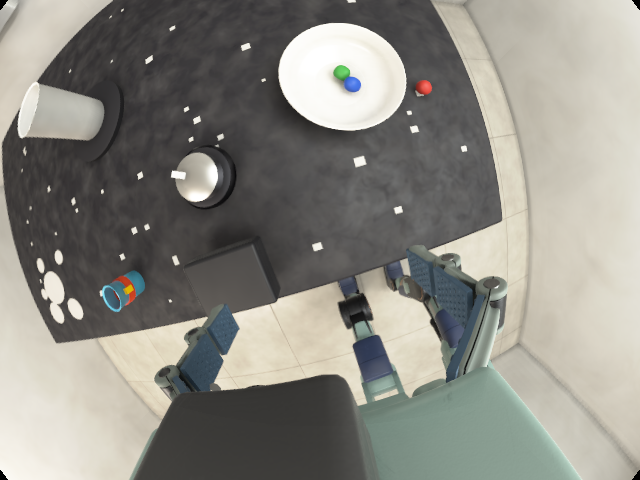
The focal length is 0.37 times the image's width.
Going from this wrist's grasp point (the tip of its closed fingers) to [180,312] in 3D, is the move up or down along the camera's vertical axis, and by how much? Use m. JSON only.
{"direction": "down", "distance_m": 0.114}

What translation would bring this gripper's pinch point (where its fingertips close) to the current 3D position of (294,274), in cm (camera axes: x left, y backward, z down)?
(4.3, -24.3, 2.2)

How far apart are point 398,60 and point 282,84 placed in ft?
0.601

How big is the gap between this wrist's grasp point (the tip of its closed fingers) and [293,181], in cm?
24.7

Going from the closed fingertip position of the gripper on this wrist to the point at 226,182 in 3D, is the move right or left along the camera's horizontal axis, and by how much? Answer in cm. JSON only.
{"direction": "left", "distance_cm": 14.8}

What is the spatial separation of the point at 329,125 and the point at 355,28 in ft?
0.595

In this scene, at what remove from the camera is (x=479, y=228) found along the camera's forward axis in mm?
404

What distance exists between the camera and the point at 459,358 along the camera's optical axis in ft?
0.199

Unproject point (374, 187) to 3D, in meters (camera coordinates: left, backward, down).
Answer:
(-0.090, -0.380, -0.087)

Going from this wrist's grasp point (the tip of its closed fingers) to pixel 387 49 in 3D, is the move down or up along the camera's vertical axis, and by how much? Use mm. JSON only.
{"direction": "up", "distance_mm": 338}

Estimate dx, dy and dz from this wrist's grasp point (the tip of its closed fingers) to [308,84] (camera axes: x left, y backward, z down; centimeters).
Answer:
(1.7, -15.6, -28.8)

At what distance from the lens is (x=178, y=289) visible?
0.411 meters

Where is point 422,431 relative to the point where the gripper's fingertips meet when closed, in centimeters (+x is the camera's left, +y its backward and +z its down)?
(-2.0, 13.7, -0.3)

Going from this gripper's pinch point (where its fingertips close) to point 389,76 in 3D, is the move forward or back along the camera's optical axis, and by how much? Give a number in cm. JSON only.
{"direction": "forward", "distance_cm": 14.2}

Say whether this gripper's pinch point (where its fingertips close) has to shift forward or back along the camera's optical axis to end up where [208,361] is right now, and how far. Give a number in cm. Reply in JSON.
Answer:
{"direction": "back", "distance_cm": 5.0}

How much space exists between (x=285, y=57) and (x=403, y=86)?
0.596 ft

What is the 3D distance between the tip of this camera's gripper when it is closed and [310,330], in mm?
1193

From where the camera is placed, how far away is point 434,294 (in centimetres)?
13.5

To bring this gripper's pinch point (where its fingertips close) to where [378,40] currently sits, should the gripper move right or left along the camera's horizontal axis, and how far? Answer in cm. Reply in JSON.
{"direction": "right", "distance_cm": 9.3}

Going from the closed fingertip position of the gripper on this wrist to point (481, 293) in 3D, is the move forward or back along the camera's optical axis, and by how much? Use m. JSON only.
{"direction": "back", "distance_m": 0.083}
